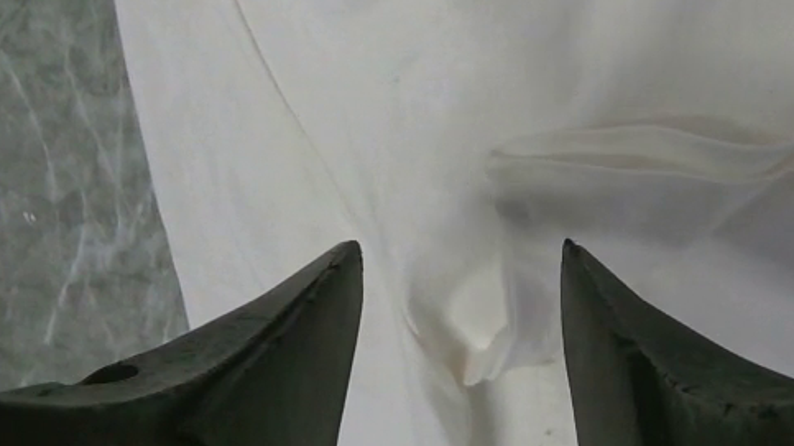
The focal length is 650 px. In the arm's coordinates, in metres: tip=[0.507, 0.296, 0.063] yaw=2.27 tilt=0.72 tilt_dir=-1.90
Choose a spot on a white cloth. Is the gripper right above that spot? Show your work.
White cloth: pixel (459, 30)
Going straight down, the gripper lands at: (507, 220)
Gap right in the image: about -0.011 m
Gap up in the image: about 0.049 m
Image right, in the arm's axes = (cos(yaw), sin(yaw)) = (cos(2.27), sin(2.27)) = (-0.644, 0.765)
Image up, in the arm's axes = (-sin(yaw), cos(yaw)) = (-0.765, -0.644)
Move = gap right * image right + gap up * image up = -0.011 * (-0.644, 0.765) + 0.049 * (-0.765, -0.644) = (-0.030, -0.040) m
Target = tip + move = (0.507, 0.296) + (-0.030, -0.040) = (0.477, 0.256) m
Length of the move = sqrt((-0.030)^2 + (-0.040)^2) = 0.050 m
Lined up (within 0.02 m)? 0.050 >= 0.02, so no
